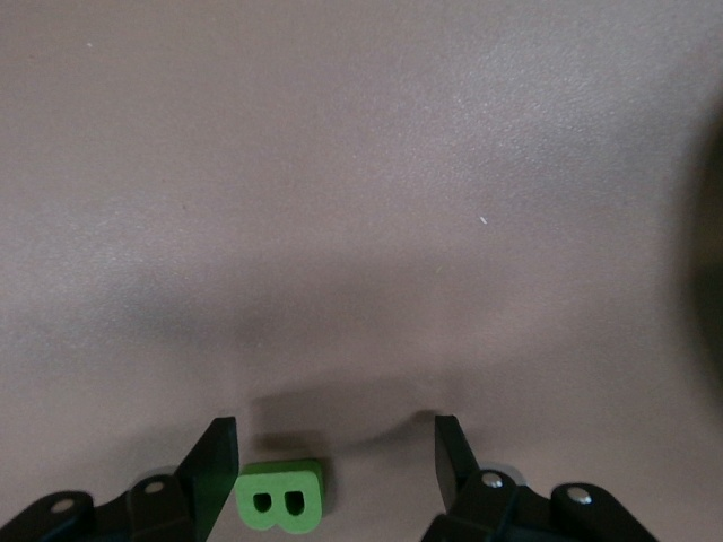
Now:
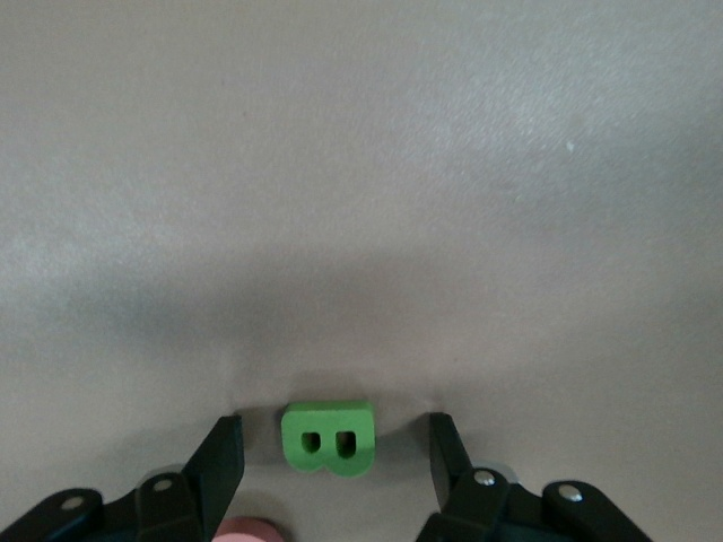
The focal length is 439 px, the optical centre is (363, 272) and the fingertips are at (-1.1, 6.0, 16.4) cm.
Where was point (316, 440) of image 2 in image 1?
[267, 501]
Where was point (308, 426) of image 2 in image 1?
[259, 488]
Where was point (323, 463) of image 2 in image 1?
[275, 521]
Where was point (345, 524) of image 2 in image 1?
out of view
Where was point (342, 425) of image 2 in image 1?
[290, 485]
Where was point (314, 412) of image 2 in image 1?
[264, 475]
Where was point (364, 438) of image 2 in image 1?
[310, 497]
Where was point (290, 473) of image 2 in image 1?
[246, 530]
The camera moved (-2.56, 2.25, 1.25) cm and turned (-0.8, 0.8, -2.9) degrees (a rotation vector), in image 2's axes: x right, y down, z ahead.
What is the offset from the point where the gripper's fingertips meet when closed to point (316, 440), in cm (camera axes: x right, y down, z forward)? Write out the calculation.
In image 1: (267, 501)
Lens distortion: small
Without the rotation = (267, 501) rotated by (0.8, -0.8, 2.9) degrees = (250, 489)
Shift in x = 250 - 316 = -66 px
Pixels from centre = 250 - 363 = -113 px
Depth = (focal length × move right - pixels from centre × move ahead) / shift = (439 × (-2.56) - (-113) × 1.25) / (-66) = (-1123.84 - (-141.25)) / (-66) = -982.59 / (-66) = 14.9 cm
Right of the camera = (x - centre x) × depth / focal length = (316 - 363) × 14.9 / 439 = -1.6 cm
Down from the camera = (y - centre y) × depth / focal length = (440 - 272) × 14.9 / 439 = 5.7 cm
Offset = (right, down, depth) - fingertips = (-1.6, 5.7, 14.9) - (-1.1, 6.0, 16.4) = (-0.5, -0.3, -1.5) cm
If I closed now, would that point be between the fingertips? yes
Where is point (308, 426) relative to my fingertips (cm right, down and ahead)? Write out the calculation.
In image 1: (259, 488)
Lens distortion: small
Without the rotation = (259, 488) rotated by (0.8, -0.8, 2.9) degrees = (243, 476)
Shift in x = 243 - 308 = -65 px
Pixels from centre = 243 - 363 = -120 px
Depth = (focal length × move right - pixels from centre × move ahead) / shift = (439 × (-2.56) - (-120) × 1.25) / (-65) = (-1123.84 - (-150)) / (-65) = -973.84 / (-65) = 15.0 cm
Right of the camera = (x - centre x) × depth / focal length = (308 - 363) × 15.0 / 439 = -1.9 cm
Down from the camera = (y - centre y) × depth / focal length = (426 - 272) × 15.0 / 439 = 5.3 cm
Offset = (right, down, depth) - fingertips = (-1.9, 5.3, 15.0) - (-1.1, 6.0, 16.4) = (-0.8, -0.7, -1.4) cm
If I closed now, would that point be between the fingertips? yes
